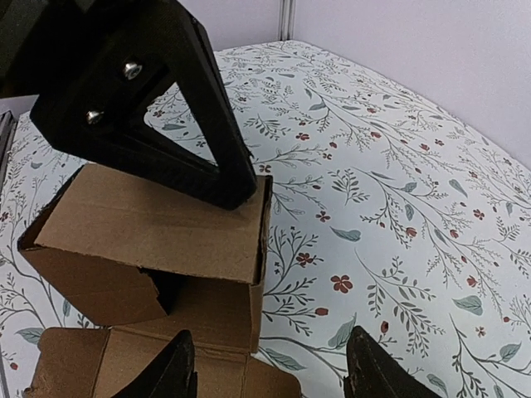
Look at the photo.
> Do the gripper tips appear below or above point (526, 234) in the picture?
below
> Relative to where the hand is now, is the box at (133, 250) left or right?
left
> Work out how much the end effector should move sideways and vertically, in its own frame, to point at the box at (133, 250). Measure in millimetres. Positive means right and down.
[-53, -25]
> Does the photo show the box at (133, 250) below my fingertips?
no
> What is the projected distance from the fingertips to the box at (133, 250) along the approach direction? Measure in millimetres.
21
